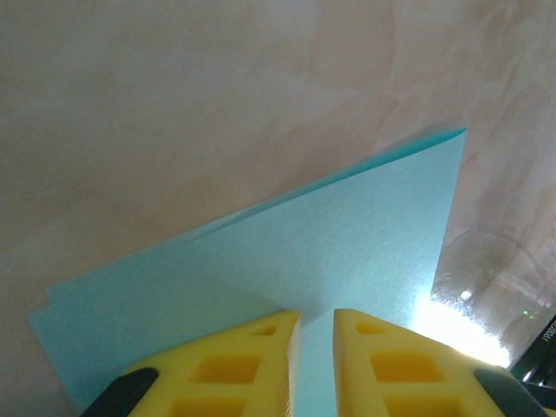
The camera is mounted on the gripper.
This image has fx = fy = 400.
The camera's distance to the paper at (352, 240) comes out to 96 mm.
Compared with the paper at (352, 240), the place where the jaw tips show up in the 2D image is lower.
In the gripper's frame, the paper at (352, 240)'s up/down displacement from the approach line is 18 mm up.
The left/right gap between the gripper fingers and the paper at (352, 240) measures 9 mm to the right.
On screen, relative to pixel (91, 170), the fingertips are lower.
